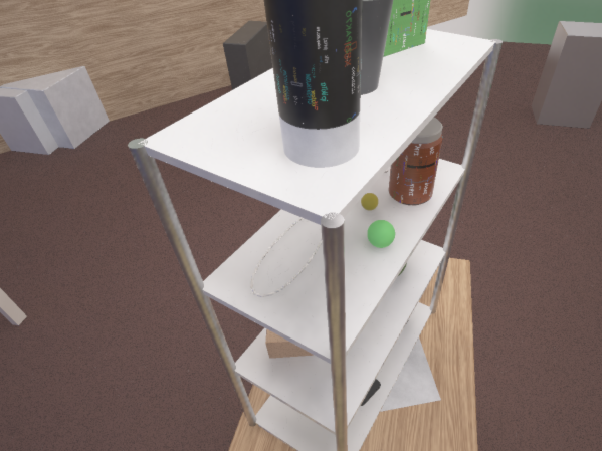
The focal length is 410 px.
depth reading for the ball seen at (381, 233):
0.59 m
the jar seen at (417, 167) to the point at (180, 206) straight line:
2.18 m
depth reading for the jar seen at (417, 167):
0.62 m
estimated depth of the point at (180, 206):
2.60 m
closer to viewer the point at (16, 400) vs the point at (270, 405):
the point at (270, 405)
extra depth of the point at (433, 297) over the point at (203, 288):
0.43 m
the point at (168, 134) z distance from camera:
0.45 m
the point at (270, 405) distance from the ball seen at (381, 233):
0.55 m
